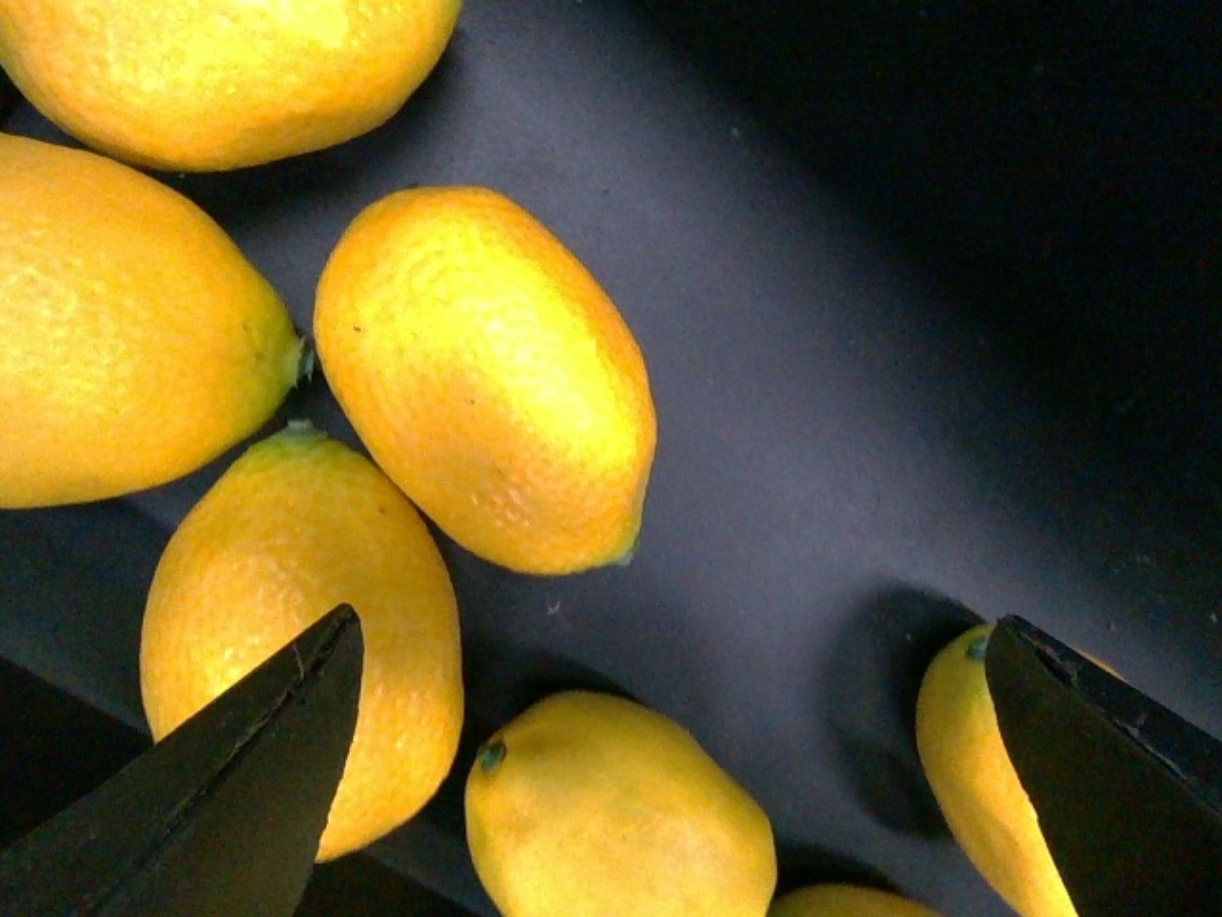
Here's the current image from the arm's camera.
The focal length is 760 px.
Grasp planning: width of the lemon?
5 cm

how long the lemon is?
8 cm

